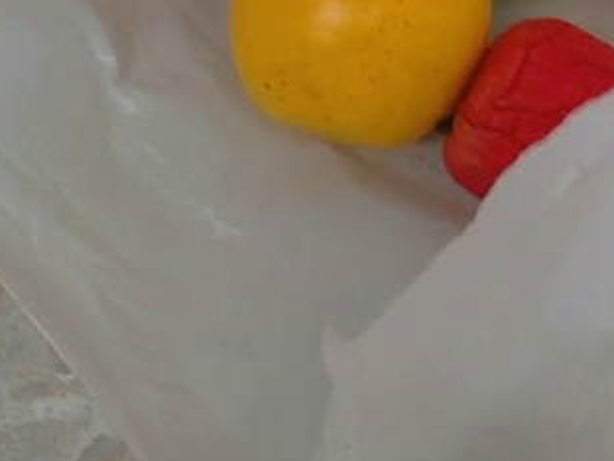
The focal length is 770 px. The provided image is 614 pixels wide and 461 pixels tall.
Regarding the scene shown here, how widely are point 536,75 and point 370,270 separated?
8.1cm

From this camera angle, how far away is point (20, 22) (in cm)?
29.0

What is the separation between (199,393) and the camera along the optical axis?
24.3 cm

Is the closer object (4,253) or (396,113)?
(396,113)

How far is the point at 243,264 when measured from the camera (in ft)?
0.836

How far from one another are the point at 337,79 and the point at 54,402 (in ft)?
0.437

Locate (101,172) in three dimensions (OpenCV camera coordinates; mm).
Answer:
(-70, -20, 270)

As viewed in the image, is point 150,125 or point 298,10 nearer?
point 298,10

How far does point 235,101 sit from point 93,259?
7.2 centimetres

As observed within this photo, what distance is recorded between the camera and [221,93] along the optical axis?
276mm

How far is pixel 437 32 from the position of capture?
0.709 feet

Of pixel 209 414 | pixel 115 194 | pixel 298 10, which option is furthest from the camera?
pixel 115 194

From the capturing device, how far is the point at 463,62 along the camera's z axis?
0.743 ft

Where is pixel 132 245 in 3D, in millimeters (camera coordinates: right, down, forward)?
(-57, 5, 260)

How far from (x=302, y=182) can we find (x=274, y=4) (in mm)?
65

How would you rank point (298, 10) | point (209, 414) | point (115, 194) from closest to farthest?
point (298, 10)
point (209, 414)
point (115, 194)

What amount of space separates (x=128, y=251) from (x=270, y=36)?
87mm

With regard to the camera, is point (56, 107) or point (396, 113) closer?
point (396, 113)

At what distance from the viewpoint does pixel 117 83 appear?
0.920ft

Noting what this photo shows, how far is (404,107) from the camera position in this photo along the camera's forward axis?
228 mm

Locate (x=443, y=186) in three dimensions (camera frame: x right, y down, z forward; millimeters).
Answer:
(47, -15, 261)

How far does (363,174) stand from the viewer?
26.3 centimetres

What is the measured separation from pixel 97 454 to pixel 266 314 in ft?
0.222
